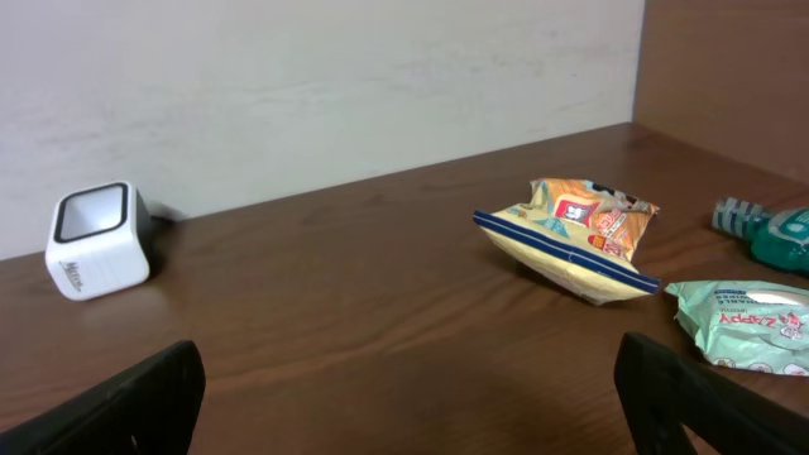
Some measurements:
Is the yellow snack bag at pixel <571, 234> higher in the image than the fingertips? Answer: Yes
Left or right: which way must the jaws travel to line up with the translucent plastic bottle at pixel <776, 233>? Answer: Right
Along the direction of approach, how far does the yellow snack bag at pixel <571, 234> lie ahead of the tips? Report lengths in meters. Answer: 0.232m
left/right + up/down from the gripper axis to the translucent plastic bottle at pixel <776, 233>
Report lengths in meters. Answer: Right: 0.314m and down: 0.076m
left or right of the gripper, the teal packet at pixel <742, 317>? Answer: Right
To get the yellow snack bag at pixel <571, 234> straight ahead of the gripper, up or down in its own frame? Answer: Down
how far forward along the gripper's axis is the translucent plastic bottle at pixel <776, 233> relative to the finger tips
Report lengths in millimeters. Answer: 238mm
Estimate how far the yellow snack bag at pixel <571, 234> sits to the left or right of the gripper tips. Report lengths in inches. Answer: Right: 5.5in
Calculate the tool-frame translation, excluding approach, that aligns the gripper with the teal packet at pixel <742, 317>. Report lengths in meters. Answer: Right: 0.223m and down: 0.094m
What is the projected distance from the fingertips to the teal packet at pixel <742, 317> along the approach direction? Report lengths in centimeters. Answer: 14.7cm
